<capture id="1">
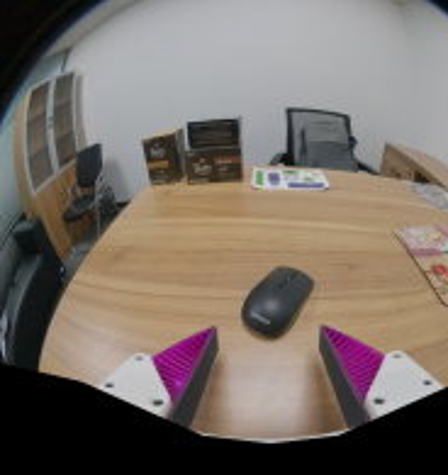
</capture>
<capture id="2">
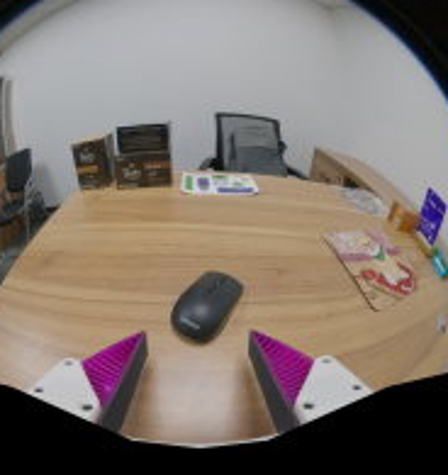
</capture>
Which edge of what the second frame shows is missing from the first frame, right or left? right
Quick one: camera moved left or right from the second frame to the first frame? left
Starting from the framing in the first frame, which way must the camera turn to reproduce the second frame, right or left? right
